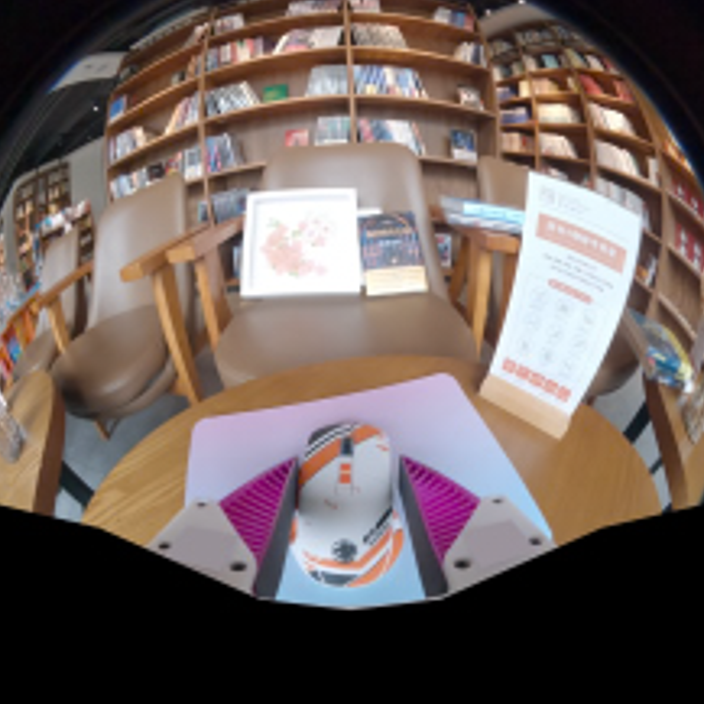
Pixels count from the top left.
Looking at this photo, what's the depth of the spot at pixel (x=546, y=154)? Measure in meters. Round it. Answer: The camera sees the spot at pixel (x=546, y=154) at a depth of 1.57 m.
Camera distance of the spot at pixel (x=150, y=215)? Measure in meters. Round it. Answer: The spot at pixel (x=150, y=215) appears at a camera distance of 0.63 m.
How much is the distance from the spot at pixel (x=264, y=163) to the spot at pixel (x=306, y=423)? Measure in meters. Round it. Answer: Going straight from the spot at pixel (x=264, y=163) to the spot at pixel (x=306, y=423) covers 1.58 m.
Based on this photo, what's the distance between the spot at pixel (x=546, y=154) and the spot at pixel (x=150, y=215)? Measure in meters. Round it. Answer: From the spot at pixel (x=546, y=154) to the spot at pixel (x=150, y=215) it is 2.92 m.
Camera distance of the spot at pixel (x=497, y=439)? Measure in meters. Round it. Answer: Along the camera's viewing axis, the spot at pixel (x=497, y=439) is 0.22 m out.
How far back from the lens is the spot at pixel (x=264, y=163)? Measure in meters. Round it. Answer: The picture puts the spot at pixel (x=264, y=163) at a depth of 1.27 m.
